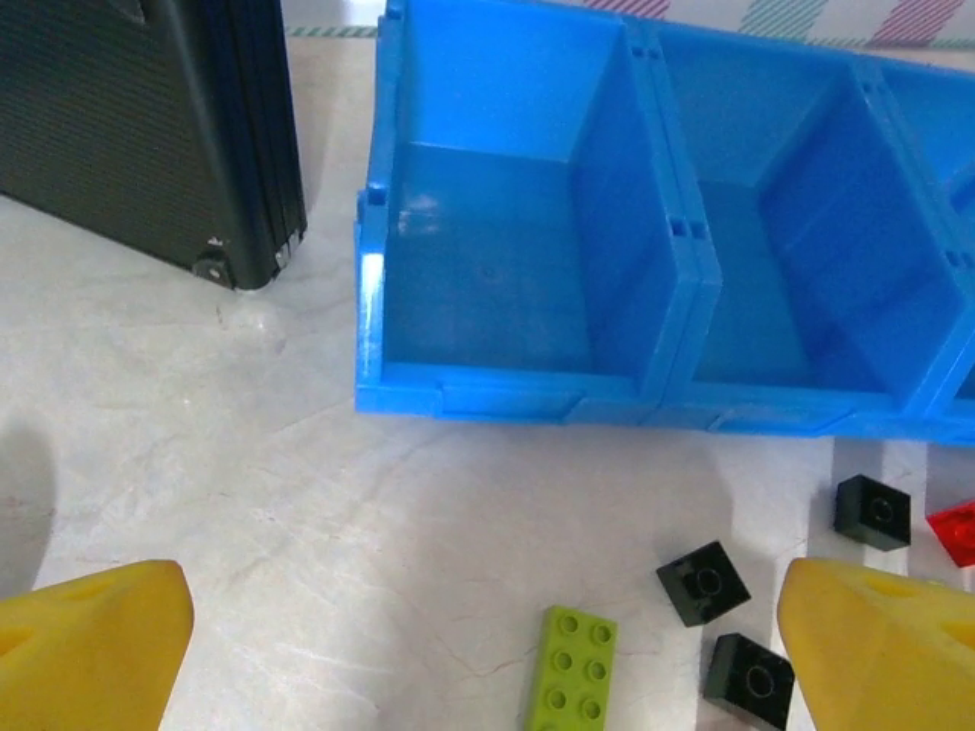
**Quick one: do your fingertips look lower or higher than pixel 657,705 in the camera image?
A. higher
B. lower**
A. higher

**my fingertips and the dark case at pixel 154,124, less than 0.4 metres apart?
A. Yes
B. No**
A. Yes

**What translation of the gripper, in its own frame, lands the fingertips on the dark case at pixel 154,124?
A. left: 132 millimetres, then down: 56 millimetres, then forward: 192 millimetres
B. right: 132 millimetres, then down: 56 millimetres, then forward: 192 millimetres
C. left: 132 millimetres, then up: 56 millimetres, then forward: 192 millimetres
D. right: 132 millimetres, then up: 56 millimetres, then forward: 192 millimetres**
C. left: 132 millimetres, then up: 56 millimetres, then forward: 192 millimetres

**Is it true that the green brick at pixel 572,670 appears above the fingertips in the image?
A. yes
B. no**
B. no

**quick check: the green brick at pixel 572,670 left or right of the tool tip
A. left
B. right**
B. right

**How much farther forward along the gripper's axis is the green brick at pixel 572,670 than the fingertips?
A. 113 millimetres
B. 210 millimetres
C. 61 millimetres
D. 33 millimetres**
A. 113 millimetres

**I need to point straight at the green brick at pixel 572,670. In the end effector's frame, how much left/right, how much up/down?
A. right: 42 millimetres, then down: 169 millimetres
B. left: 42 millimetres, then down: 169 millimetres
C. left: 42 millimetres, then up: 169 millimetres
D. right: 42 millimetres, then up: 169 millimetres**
A. right: 42 millimetres, then down: 169 millimetres

